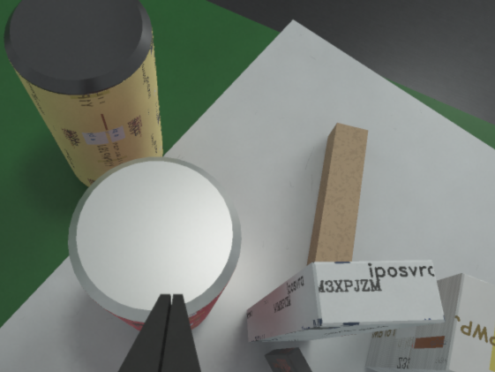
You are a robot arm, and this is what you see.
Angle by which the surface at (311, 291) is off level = 89 deg
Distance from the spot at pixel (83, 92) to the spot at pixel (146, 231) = 6.9 centimeters
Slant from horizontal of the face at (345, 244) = 0 deg
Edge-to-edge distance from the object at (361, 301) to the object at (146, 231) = 2.1 centimeters
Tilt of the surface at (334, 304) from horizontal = 0 deg
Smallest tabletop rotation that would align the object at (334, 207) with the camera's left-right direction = 78 deg
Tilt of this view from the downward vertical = 25 deg
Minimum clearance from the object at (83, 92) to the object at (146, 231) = 3.6 centimeters
